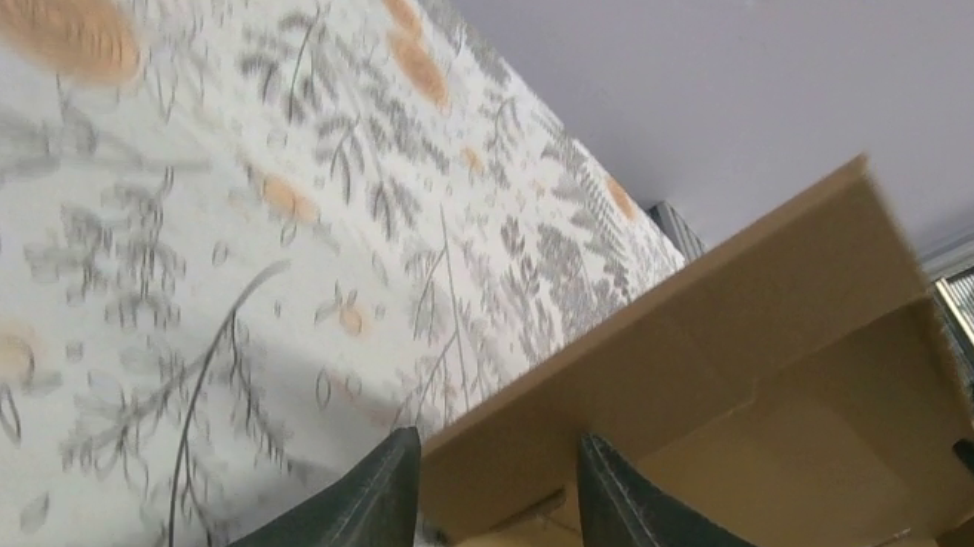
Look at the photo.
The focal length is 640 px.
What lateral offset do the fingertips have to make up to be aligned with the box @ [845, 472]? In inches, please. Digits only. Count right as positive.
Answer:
4.7
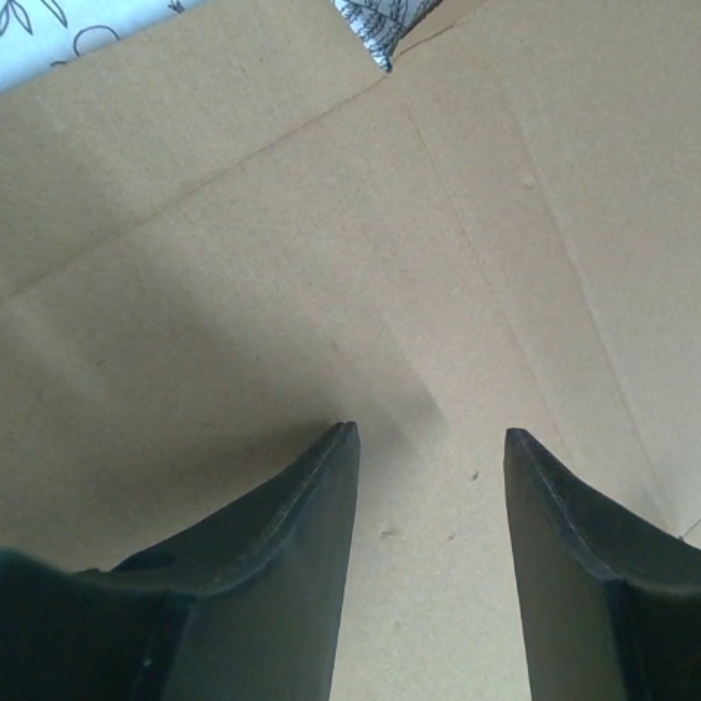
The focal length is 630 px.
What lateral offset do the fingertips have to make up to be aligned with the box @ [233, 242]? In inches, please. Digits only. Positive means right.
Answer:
-1.6
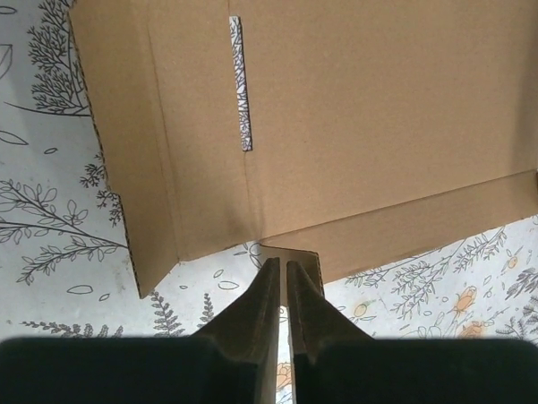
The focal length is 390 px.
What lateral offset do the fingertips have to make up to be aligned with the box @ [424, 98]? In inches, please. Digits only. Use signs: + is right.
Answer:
2.6
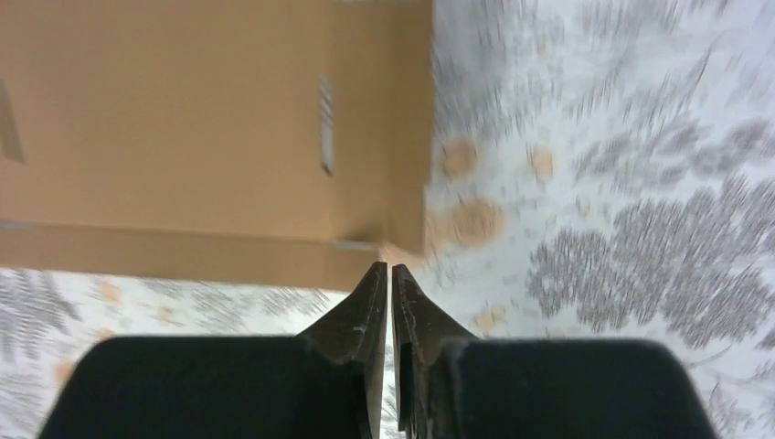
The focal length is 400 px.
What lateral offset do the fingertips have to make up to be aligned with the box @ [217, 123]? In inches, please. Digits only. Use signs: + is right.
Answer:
-3.9
